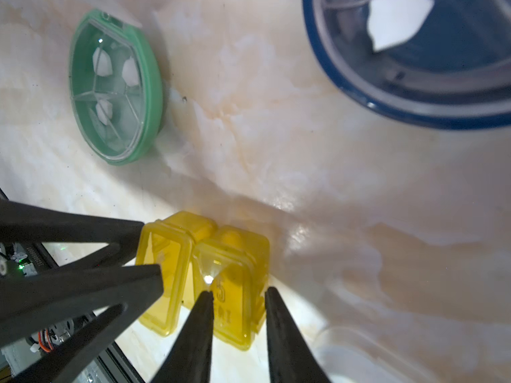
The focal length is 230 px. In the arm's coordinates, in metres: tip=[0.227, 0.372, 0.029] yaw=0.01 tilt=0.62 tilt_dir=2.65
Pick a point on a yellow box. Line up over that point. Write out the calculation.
Yellow box: at (230, 260)
Where the gripper would land: (241, 305)
Gap right in the image ~ -0.004 m
Gap up in the image ~ 0.019 m
Image right, in the arm's axes = (cos(yaw), sin(yaw)) = (cos(0.01), sin(0.01)) = (1.000, 0.010)
Image up, in the arm's axes = (-sin(yaw), cos(yaw)) = (-0.010, 1.000)
Move = gap right * image right + gap up * image up = -0.004 * (1.000, 0.010) + 0.019 * (-0.010, 1.000) = (-0.004, 0.019) m
Goal = tip + move = (0.227, 0.372) + (-0.004, 0.019) = (0.223, 0.391) m
Length of the move = sqrt((-0.004)**2 + 0.019**2) = 0.019 m
Lined up already (within 0.02 m)? 0.019 < 0.02, so yes
